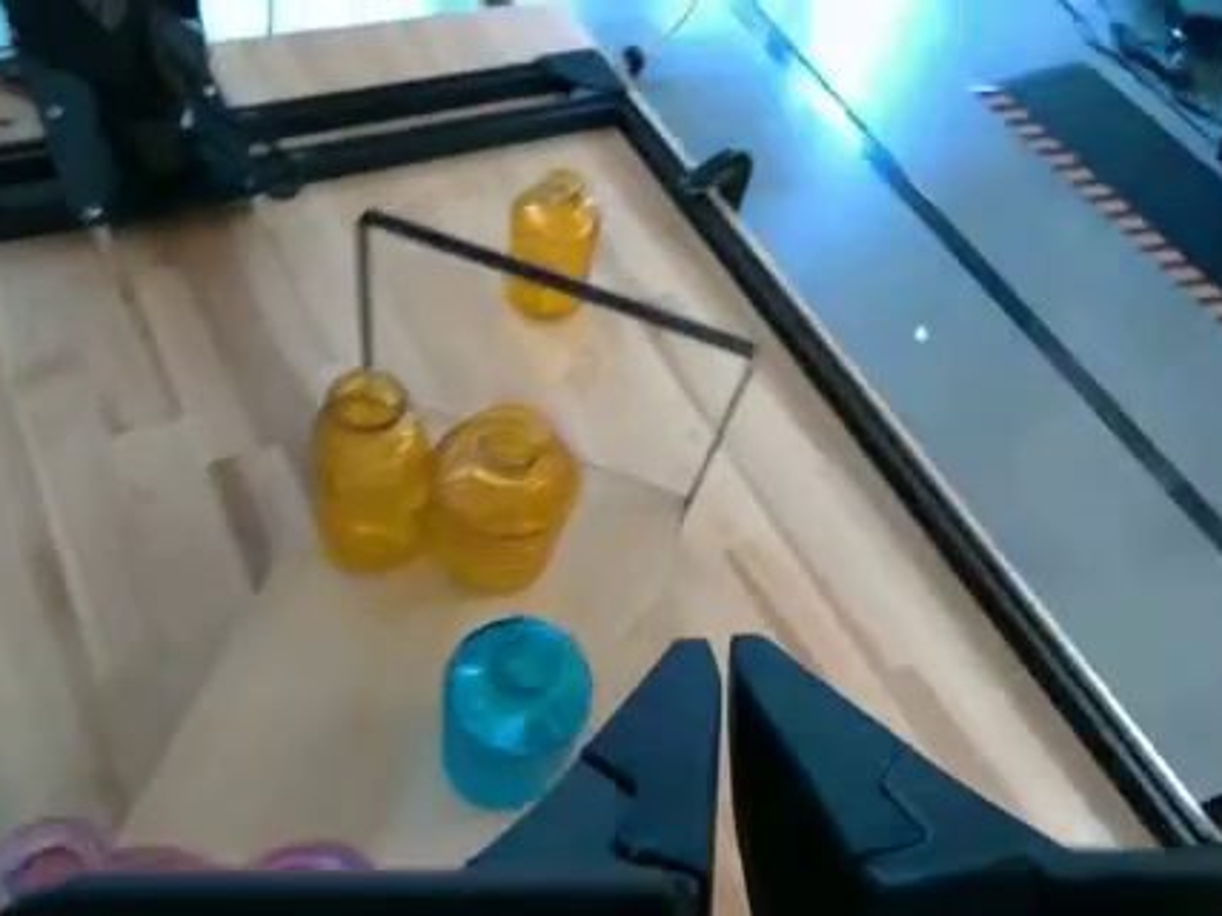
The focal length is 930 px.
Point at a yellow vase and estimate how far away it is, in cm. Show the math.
Location: (510, 476)
Opposite edges: (432, 491), (574, 505)
Size in pixels = √((574 − 432)² + (505 − 491)²) = 143 px
Actual size ≈ 6.8 cm
Distance from the camera = focal length × actual size ÷ size in pixels = 930 × 6.8 ÷ 143 = 44.2 cm
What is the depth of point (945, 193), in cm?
231.0
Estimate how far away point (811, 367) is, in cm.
68.9
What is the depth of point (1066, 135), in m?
2.539
